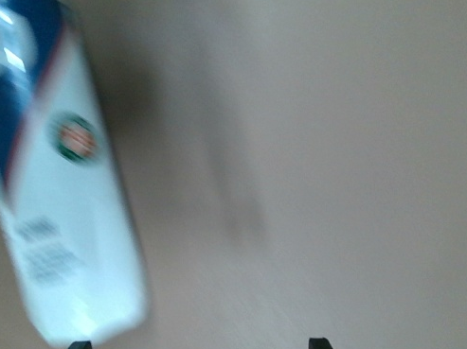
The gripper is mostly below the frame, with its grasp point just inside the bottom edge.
Lateral shift needed to align the end effector with the can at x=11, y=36? Answer: 9.5 cm to the left
Measure how far the can sits above or below the gripper's centerline in the wrist view. Answer: 14.4 cm up
how far ahead along the gripper direction is the can Answer: Around 3.3 cm
